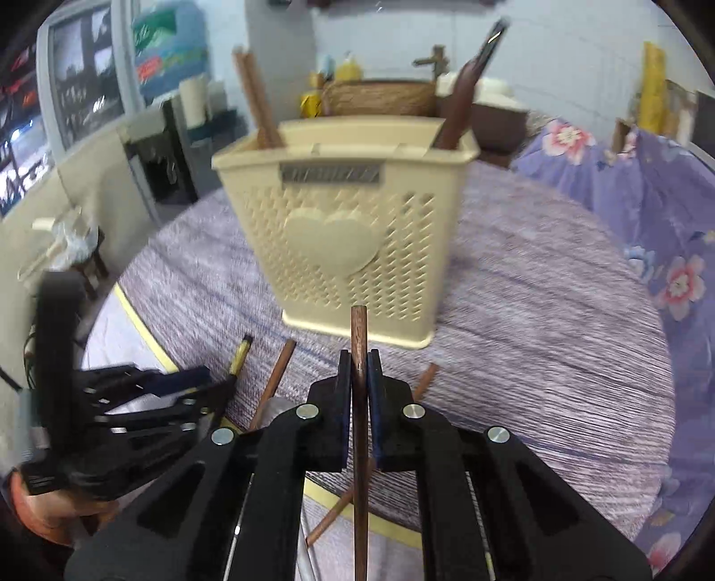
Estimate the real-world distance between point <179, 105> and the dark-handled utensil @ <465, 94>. 0.908 meters
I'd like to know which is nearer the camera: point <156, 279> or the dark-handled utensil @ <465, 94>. The dark-handled utensil @ <465, 94>
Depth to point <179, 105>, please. 0.582 meters
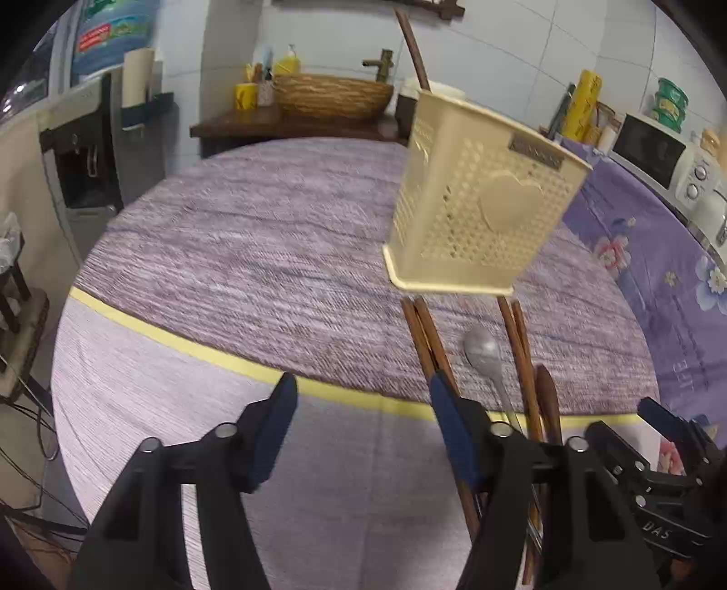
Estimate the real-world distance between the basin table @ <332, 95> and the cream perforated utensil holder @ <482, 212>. 0.647 meters
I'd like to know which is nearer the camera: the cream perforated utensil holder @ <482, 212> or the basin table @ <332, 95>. The cream perforated utensil holder
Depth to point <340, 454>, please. 0.135 meters
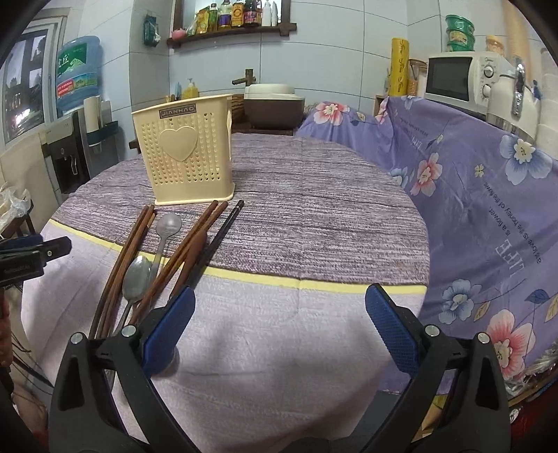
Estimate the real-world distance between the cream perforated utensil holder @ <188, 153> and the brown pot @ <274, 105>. 0.558 meters
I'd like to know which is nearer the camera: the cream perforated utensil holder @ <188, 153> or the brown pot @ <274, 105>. The cream perforated utensil holder
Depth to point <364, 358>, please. 0.129 meters
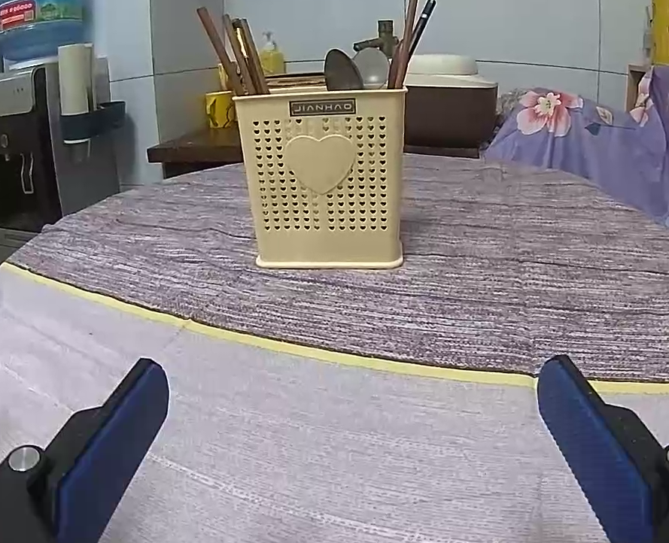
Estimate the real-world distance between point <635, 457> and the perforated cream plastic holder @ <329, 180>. 0.333 meters
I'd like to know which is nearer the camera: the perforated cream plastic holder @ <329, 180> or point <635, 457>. Point <635, 457>
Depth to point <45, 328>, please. 0.325 meters
